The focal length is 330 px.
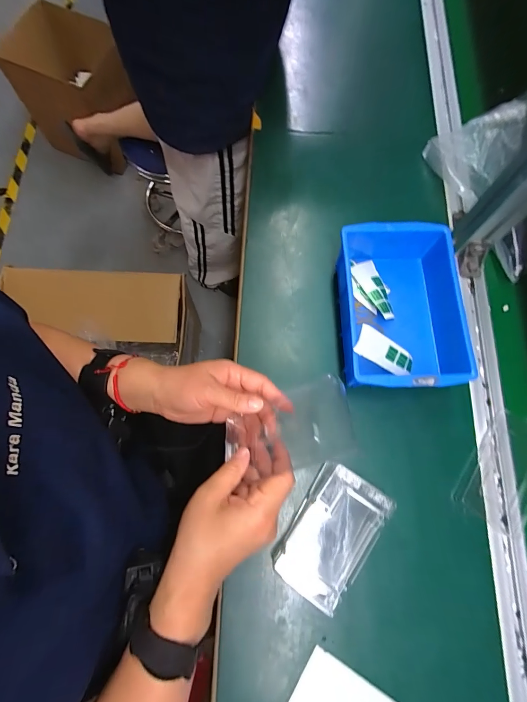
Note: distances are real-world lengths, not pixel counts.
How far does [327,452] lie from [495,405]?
216mm

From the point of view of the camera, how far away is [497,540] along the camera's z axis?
0.356 metres

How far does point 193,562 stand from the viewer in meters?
0.246

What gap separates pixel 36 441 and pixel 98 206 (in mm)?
1409

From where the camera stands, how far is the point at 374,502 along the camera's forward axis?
0.335 meters

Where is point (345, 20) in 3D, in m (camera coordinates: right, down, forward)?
(0.176, -0.713, 0.737)

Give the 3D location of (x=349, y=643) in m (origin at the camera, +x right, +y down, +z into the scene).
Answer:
(0.088, 0.301, 0.321)

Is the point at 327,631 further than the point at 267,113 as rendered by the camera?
No

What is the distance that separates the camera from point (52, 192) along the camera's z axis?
1362 mm

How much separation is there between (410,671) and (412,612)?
0.050 metres

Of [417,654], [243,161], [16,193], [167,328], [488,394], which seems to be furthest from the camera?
[16,193]

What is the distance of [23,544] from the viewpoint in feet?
0.647

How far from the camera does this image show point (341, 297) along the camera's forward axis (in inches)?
16.19

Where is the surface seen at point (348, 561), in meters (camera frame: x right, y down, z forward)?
(0.087, 0.216, 0.325)

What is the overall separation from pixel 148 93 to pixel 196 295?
686 mm

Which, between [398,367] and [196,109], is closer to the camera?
[398,367]

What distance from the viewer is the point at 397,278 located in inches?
17.82

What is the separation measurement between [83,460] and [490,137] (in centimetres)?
61.6

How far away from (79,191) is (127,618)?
1551 millimetres

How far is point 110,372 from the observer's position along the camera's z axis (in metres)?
0.338

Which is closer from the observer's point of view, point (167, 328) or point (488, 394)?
point (488, 394)

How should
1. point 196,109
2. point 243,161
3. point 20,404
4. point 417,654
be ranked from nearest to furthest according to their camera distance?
point 20,404
point 417,654
point 196,109
point 243,161

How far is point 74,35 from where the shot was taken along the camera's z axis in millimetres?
1159
